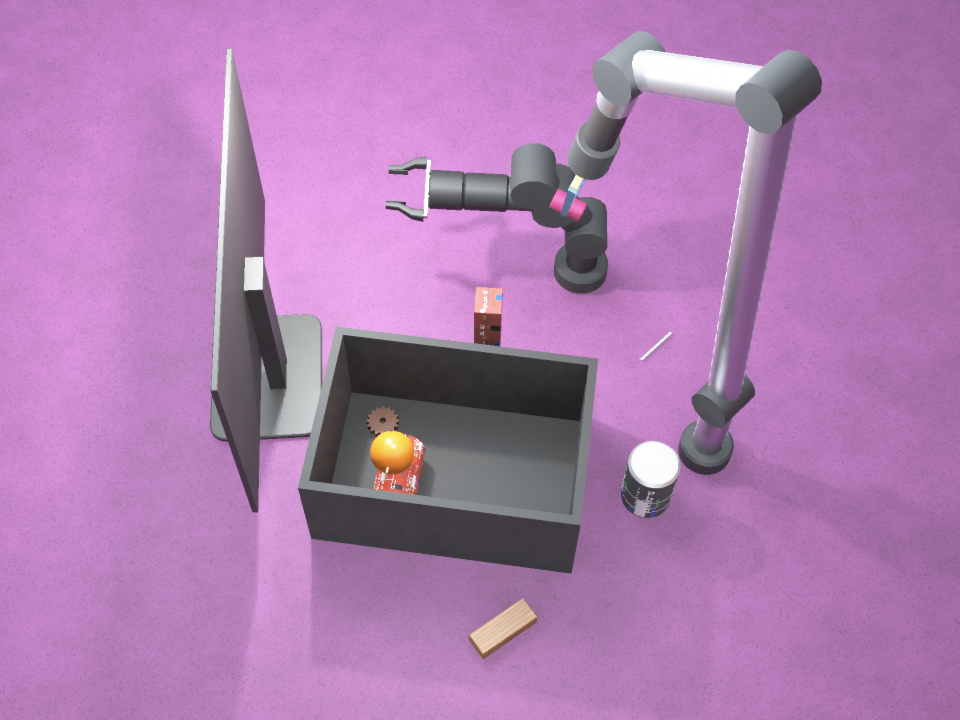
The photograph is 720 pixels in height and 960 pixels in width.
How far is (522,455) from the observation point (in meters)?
1.918

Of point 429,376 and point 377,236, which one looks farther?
point 377,236

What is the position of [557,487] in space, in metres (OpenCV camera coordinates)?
(0.115, 0.189, 1.891)

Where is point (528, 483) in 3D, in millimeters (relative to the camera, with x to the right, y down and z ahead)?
(72, 184, 1894)

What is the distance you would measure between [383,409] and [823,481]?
0.671m

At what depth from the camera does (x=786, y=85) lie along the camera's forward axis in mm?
1282

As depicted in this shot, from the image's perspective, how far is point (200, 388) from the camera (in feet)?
6.485

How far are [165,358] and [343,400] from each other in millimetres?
314

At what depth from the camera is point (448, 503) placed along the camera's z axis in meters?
1.693

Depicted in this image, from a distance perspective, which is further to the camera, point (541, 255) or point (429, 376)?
point (541, 255)

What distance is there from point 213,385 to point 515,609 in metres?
0.560

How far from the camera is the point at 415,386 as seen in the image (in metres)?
1.928

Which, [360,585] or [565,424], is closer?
[360,585]

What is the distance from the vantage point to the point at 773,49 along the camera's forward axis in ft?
7.756

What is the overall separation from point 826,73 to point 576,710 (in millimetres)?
1276

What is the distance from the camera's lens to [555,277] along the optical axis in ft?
6.833

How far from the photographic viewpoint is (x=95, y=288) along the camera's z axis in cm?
207.3
